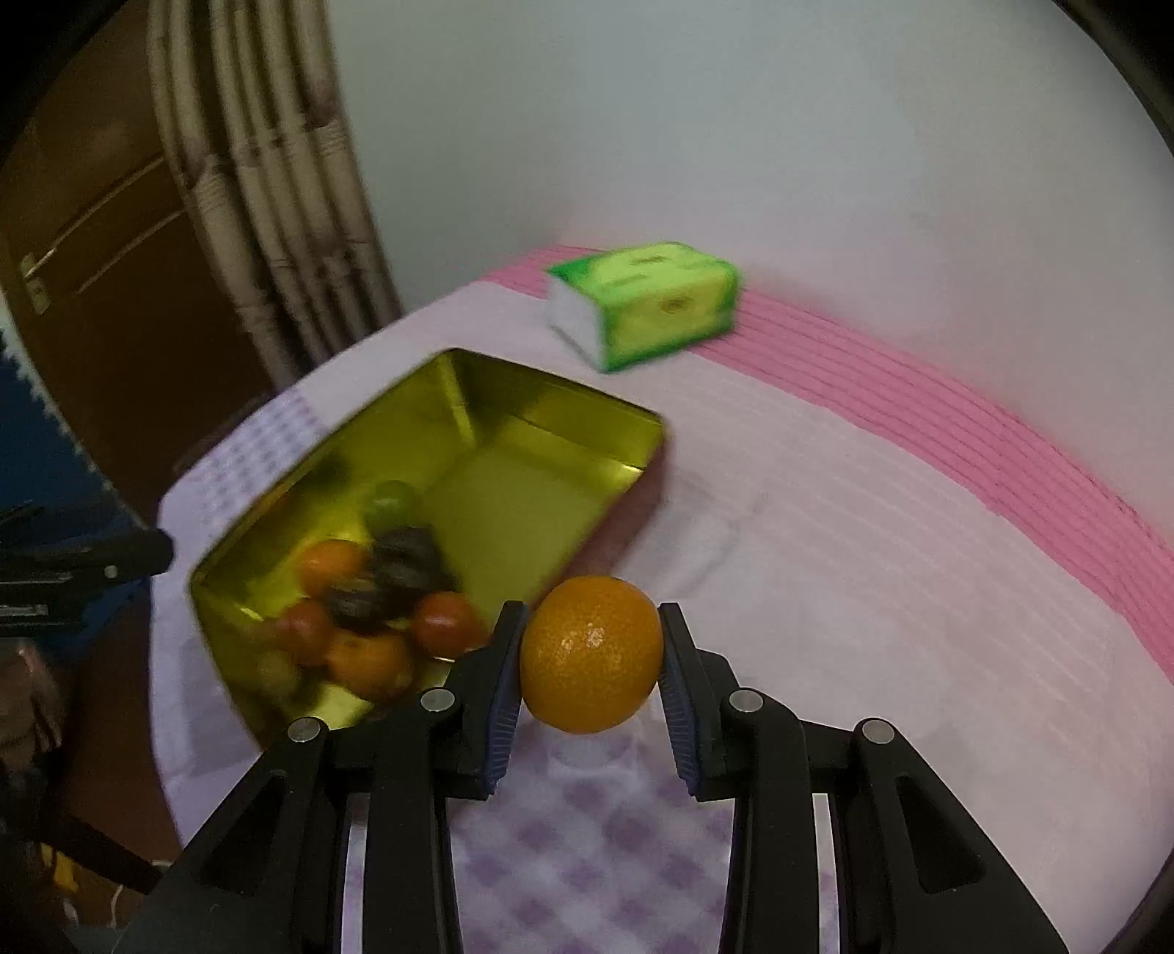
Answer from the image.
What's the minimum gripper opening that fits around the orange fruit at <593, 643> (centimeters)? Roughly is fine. 3 centimeters
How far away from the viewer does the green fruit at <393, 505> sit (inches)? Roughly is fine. 9 inches
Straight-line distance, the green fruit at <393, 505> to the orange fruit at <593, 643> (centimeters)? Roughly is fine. 17 centimeters
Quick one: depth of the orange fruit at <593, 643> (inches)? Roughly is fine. 4 inches
